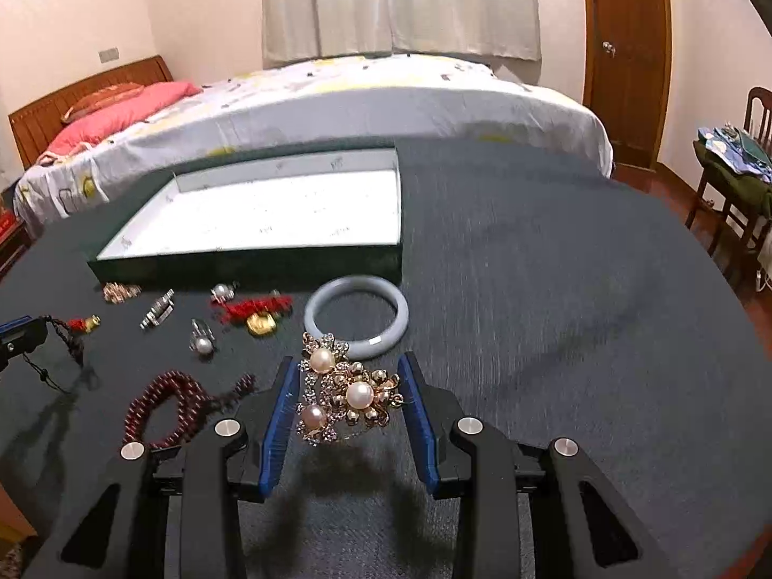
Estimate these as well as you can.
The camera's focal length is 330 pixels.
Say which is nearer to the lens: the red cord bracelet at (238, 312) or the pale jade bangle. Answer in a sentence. From the camera's viewpoint, the closer of the red cord bracelet at (238, 312) and the pale jade bangle is the pale jade bangle.
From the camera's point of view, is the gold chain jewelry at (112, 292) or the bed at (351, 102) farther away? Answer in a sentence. In terms of distance to the camera, between the bed at (351, 102) and the gold chain jewelry at (112, 292) the larger belongs to the bed.
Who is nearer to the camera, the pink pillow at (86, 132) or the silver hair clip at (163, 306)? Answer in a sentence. Weighing the pink pillow at (86, 132) against the silver hair clip at (163, 306) for camera distance, the nearer is the silver hair clip.
